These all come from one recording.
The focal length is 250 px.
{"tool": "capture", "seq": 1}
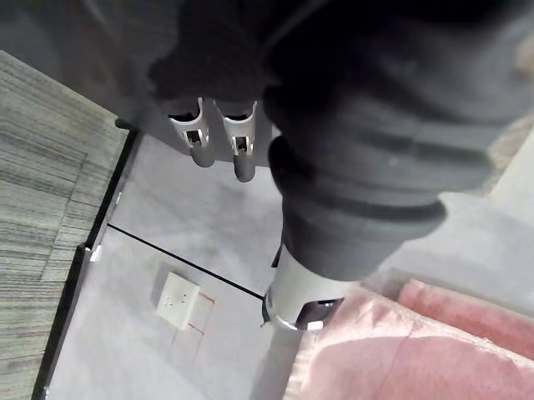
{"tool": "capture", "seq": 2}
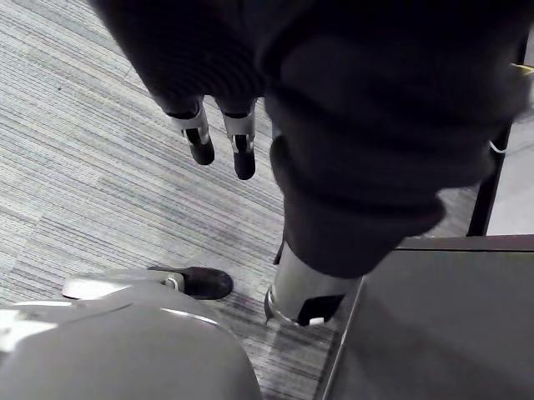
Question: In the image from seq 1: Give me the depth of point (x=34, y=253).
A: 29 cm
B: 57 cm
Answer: B: 57 cm

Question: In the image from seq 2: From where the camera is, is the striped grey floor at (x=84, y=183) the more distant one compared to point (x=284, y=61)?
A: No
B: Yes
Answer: B: Yes

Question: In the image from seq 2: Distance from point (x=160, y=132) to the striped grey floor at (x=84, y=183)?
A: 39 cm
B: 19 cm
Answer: B: 19 cm

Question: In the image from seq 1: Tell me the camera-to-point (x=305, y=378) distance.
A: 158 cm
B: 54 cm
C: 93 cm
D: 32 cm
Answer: D: 32 cm

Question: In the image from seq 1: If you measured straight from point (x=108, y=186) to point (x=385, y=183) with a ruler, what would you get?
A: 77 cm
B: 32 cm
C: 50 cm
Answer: A: 77 cm

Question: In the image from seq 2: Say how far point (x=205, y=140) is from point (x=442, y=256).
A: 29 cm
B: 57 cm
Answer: A: 29 cm

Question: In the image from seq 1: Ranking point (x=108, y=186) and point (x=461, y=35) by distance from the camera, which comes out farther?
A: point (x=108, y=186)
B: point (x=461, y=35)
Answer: A: point (x=108, y=186)

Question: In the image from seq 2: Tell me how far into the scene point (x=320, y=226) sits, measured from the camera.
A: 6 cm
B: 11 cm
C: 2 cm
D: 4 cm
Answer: A: 6 cm

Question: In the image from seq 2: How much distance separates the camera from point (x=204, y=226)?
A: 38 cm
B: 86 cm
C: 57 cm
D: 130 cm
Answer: C: 57 cm

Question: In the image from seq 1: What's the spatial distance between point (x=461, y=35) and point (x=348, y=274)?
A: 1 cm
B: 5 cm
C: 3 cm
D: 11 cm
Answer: B: 5 cm

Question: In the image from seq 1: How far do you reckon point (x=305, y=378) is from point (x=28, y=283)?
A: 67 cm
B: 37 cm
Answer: A: 67 cm

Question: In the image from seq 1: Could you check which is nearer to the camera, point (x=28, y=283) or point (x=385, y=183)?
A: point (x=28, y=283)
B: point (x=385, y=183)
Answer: B: point (x=385, y=183)

